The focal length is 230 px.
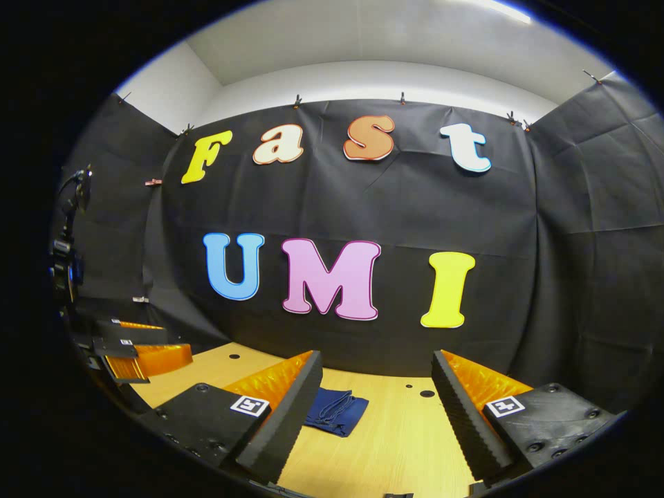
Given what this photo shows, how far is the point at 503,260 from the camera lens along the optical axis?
68.5 centimetres

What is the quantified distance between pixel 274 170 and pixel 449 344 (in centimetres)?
114.5

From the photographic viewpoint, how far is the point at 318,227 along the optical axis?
0.855 meters

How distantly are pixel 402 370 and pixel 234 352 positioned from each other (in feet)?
2.803

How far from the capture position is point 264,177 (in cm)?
95.4

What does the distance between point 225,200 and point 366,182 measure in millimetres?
669

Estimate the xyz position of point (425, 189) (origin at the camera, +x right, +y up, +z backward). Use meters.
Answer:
(0.362, 0.273, -0.798)

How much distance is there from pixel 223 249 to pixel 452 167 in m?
1.083

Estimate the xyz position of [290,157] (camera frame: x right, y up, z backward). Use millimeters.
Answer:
(-211, 476, -939)

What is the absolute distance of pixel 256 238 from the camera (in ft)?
2.979

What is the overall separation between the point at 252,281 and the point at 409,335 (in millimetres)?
685

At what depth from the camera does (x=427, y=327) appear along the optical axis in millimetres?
750

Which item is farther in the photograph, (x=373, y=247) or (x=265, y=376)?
(x=373, y=247)

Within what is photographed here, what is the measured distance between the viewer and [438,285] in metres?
0.753

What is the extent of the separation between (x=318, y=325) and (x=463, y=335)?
0.590 m

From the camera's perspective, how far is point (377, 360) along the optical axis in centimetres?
78.4

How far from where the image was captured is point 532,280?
63.5 centimetres

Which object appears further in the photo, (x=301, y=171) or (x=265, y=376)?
(x=301, y=171)

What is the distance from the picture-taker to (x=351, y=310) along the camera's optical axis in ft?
2.622

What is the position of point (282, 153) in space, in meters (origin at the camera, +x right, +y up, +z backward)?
(-0.255, 0.511, -0.952)
